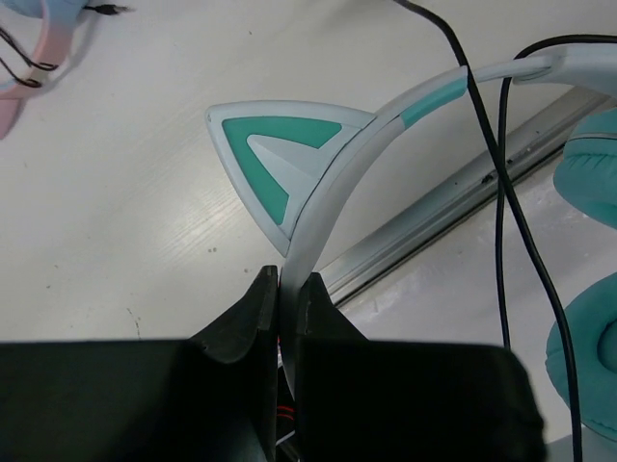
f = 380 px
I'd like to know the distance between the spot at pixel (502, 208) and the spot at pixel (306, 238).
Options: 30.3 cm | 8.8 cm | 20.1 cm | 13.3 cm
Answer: 30.3 cm
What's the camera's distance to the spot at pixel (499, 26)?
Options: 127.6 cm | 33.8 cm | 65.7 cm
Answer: 33.8 cm
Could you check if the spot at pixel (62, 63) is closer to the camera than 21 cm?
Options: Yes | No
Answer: No
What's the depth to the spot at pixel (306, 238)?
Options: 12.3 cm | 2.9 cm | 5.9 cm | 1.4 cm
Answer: 12.3 cm
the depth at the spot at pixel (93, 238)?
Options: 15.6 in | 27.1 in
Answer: 15.6 in
